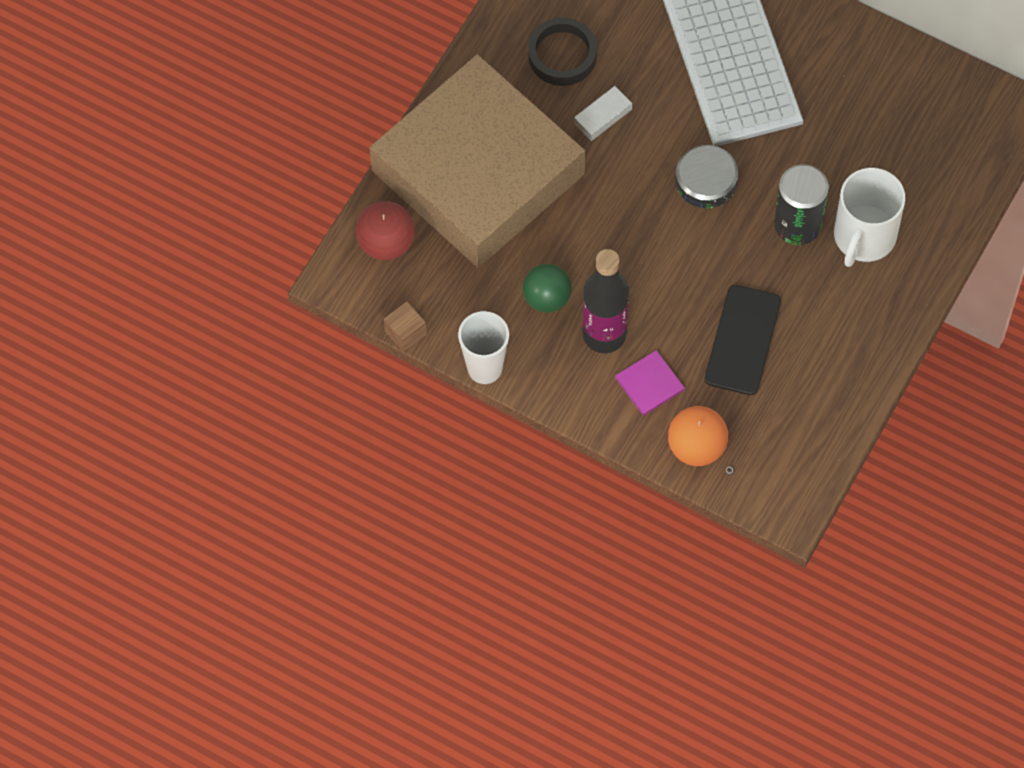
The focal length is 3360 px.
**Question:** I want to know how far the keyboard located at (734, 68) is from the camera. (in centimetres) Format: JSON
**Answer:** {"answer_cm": 471}

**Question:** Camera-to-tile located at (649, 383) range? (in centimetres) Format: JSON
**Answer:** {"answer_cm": 453}

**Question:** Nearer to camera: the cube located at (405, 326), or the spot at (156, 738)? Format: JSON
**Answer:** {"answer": "cube located at (405, 326)"}

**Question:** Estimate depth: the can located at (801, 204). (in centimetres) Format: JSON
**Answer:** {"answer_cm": 451}

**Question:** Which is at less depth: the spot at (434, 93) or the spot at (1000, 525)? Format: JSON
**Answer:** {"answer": "spot at (434, 93)"}

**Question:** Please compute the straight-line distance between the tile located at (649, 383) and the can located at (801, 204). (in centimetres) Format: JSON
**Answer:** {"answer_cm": 32}

